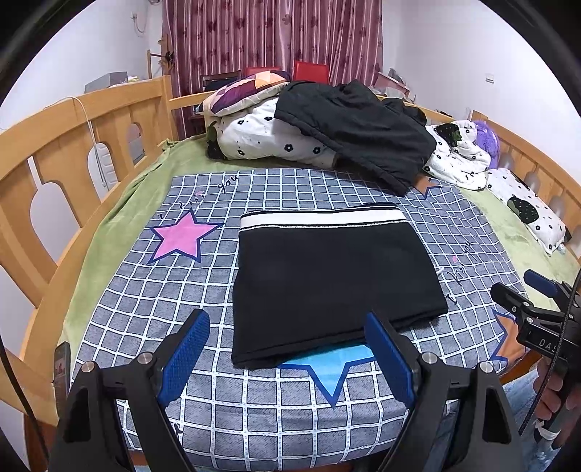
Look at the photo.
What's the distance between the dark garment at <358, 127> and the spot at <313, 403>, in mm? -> 671
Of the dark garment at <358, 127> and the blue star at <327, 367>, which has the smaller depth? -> blue star
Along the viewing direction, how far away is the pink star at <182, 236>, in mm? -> 456
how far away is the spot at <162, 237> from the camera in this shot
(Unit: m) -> 0.452
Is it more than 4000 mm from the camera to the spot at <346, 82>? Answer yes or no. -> No.
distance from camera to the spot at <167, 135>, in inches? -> 35.6
